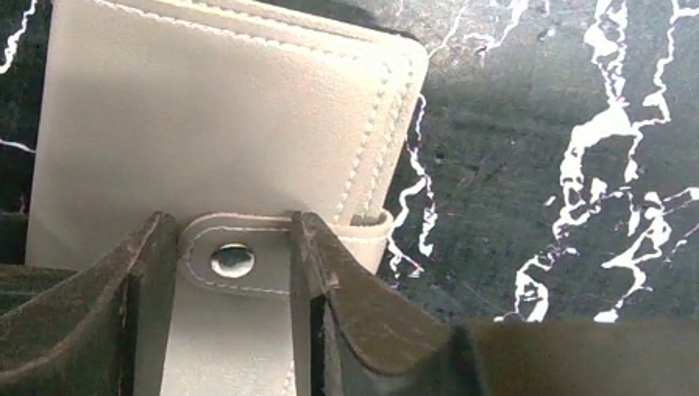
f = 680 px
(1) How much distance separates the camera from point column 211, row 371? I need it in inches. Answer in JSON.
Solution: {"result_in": 6.8}
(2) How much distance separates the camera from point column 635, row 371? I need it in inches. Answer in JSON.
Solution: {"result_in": 1.4}
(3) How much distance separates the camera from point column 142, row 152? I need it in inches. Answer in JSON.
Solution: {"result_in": 5.7}
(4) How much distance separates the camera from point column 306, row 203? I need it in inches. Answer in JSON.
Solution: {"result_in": 6.1}
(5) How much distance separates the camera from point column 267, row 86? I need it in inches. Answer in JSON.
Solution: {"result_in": 5.5}
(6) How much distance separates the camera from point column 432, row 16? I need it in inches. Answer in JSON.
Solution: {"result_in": 5.9}
